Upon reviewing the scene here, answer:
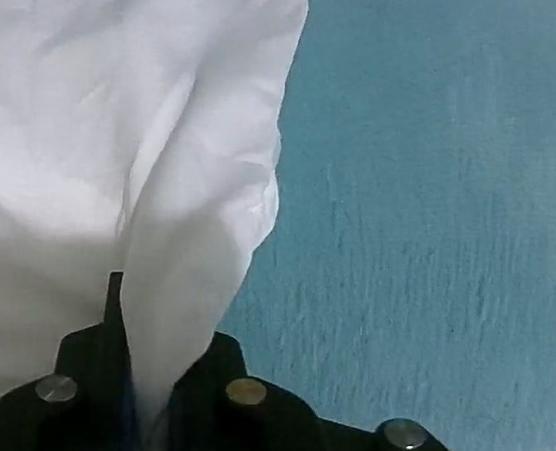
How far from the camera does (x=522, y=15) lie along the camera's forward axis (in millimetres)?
212

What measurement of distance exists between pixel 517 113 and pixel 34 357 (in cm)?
17.9

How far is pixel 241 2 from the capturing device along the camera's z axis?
0.19 metres

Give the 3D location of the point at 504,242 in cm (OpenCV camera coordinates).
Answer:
(7.0, 0.7, 14.5)

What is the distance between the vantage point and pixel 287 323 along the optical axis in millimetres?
127

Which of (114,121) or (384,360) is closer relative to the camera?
(384,360)

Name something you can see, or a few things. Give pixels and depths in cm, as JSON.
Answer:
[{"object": "bed cover", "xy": [483, 152], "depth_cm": 16.4}]

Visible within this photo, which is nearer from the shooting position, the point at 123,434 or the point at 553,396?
the point at 123,434

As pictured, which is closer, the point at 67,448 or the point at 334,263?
the point at 67,448

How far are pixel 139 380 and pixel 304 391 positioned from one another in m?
0.04

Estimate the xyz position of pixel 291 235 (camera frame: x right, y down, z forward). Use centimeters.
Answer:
(0.4, 0.3, 14.1)

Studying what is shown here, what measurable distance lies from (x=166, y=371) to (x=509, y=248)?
0.352 ft

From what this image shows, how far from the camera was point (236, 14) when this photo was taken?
185mm

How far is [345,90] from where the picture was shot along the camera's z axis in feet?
0.57

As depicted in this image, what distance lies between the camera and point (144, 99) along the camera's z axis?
0.507ft

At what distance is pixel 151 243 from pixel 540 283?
112 millimetres

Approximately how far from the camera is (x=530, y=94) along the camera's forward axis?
182 mm

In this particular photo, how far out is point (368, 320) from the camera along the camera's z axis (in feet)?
0.42
